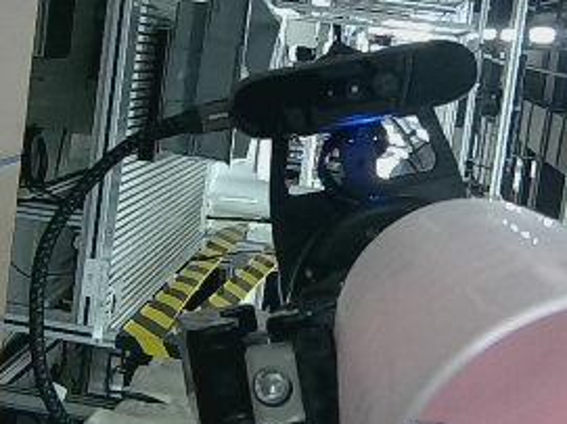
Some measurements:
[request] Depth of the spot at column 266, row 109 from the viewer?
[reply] About 33.8 cm
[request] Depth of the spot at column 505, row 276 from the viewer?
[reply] About 15.4 cm
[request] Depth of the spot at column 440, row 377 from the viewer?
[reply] About 13.5 cm
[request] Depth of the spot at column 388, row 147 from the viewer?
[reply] About 34.3 cm
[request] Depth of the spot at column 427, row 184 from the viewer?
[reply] About 34.1 cm
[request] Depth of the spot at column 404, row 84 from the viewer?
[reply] About 34.1 cm
